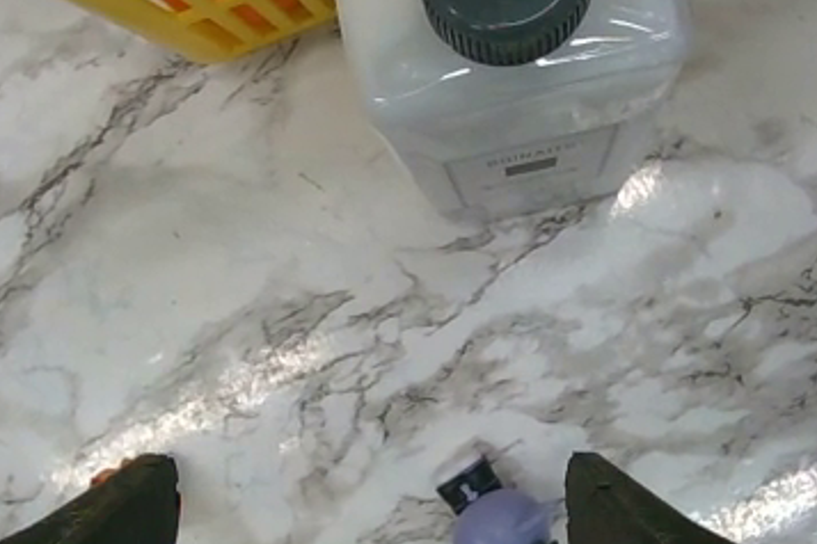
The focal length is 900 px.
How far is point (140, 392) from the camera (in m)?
0.375
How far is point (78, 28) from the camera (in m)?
0.378
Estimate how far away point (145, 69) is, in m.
0.374
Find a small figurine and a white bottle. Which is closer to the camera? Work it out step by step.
Small figurine: at (502, 531), depth: about 31.9 cm
White bottle: at (518, 33), depth: about 17.7 cm
Depths: 17.7 < 31.9
Closer: white bottle
